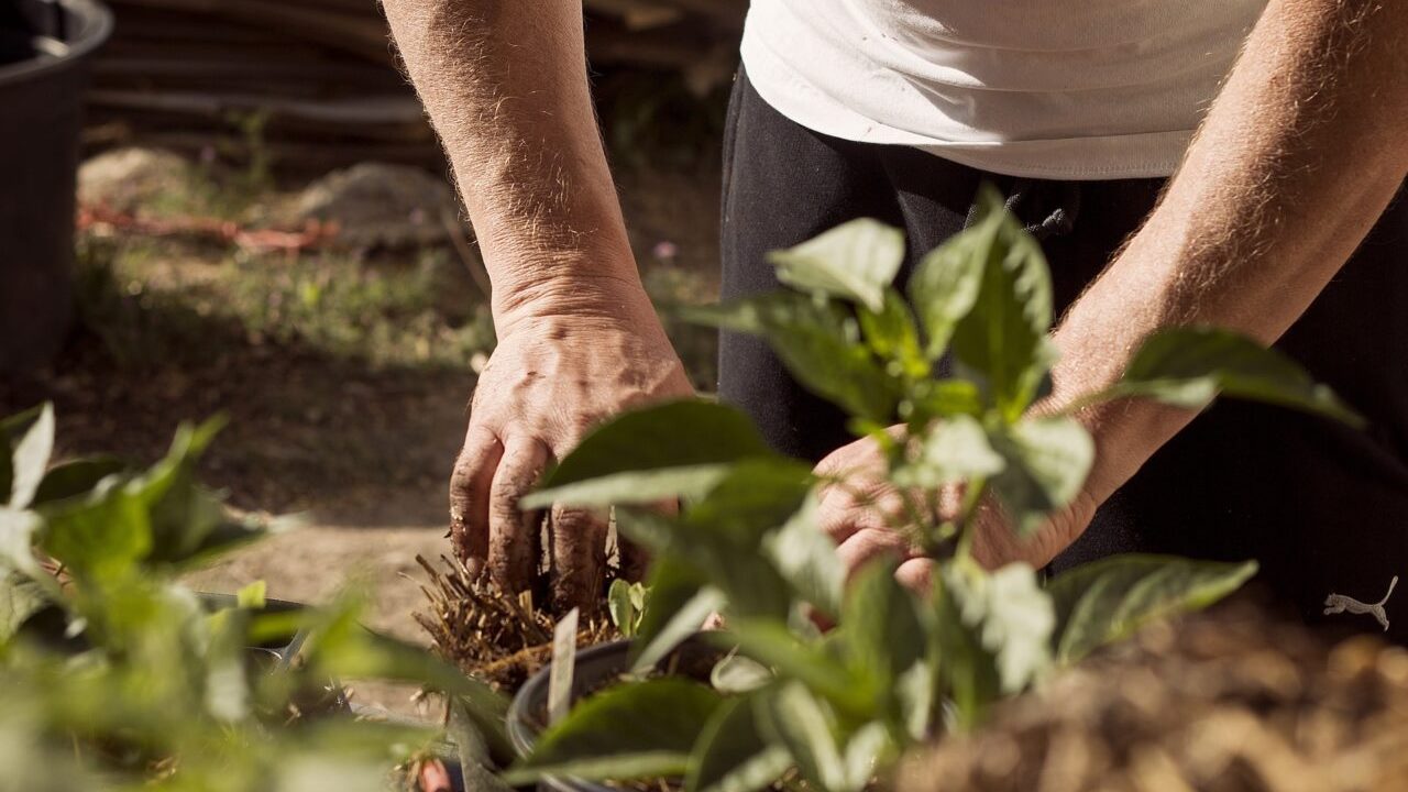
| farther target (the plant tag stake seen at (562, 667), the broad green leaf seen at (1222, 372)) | plant tag stake |
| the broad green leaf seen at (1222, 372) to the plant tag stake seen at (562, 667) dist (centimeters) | 37.1 |
